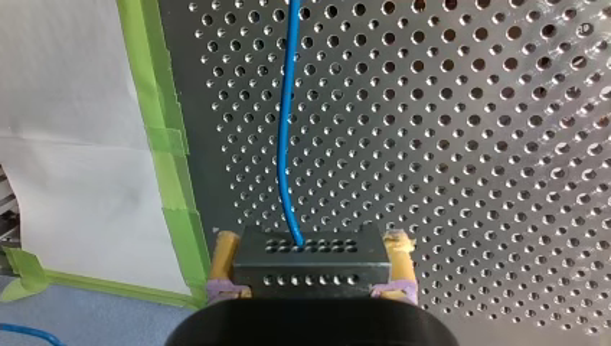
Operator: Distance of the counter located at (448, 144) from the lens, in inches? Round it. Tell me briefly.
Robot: Somewhere near 13 inches.
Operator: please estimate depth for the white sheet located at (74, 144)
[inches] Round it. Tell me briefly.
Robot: Maybe 18 inches.
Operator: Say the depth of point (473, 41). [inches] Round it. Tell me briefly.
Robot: 11 inches, roughly.
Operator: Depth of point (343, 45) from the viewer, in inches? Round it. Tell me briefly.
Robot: Close to 12 inches.
